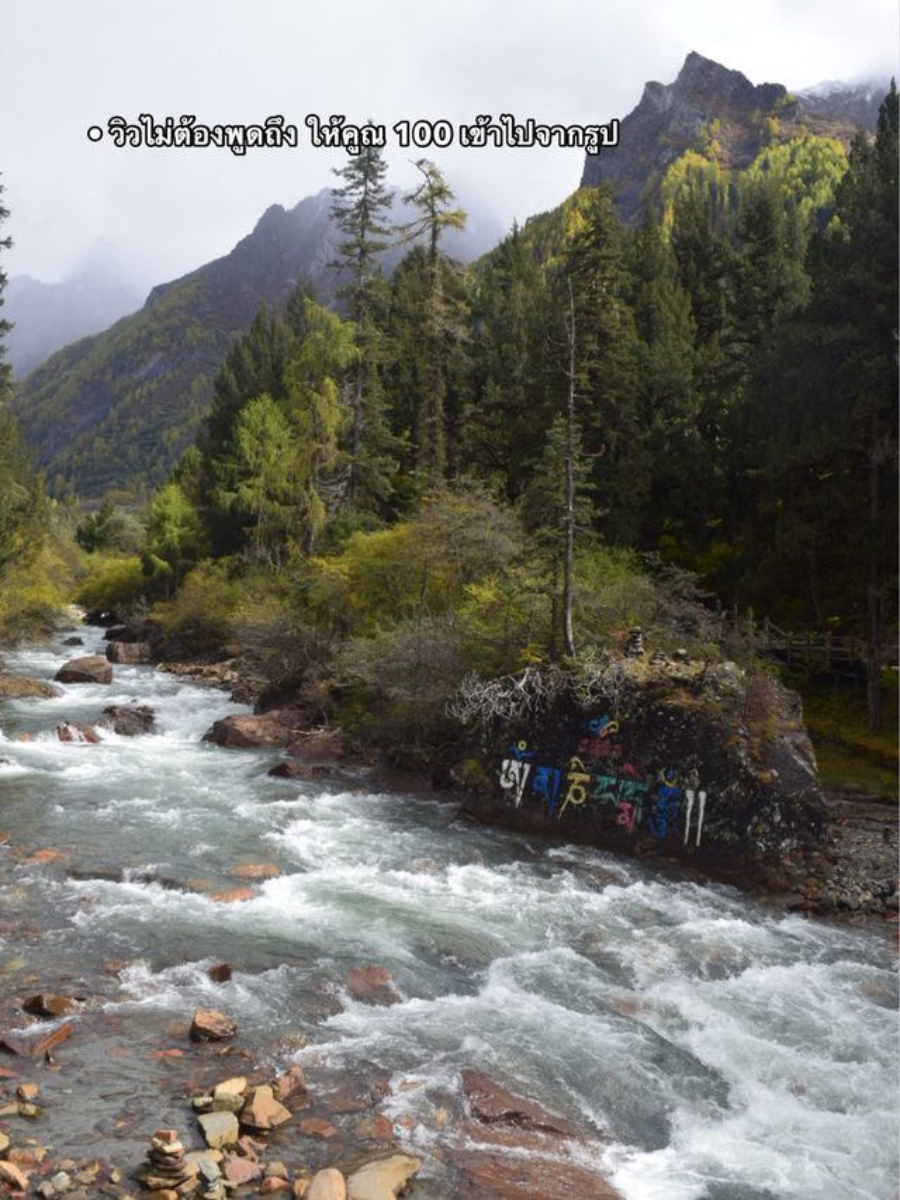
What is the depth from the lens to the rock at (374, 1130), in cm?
630.1
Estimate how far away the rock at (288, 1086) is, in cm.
668.0
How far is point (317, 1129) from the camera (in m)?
6.232
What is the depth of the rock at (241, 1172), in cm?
555.1
